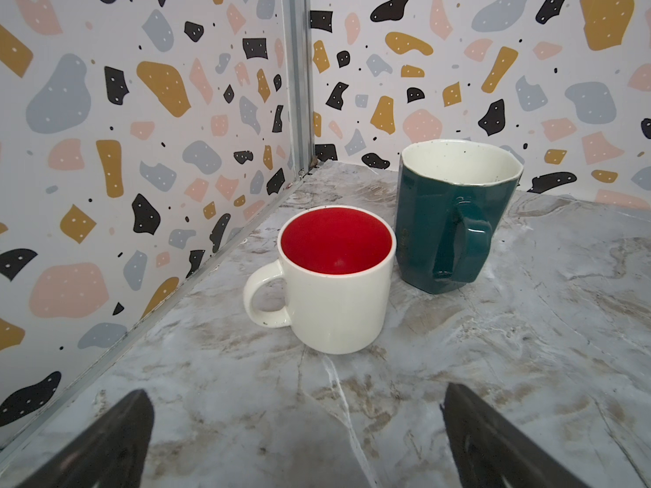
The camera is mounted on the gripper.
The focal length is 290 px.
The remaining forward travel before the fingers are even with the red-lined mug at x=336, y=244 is 6 inches.
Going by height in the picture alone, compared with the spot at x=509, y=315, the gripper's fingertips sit lower.
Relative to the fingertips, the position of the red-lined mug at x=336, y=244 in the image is higher.
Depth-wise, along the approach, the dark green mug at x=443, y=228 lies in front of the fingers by 5 inches.
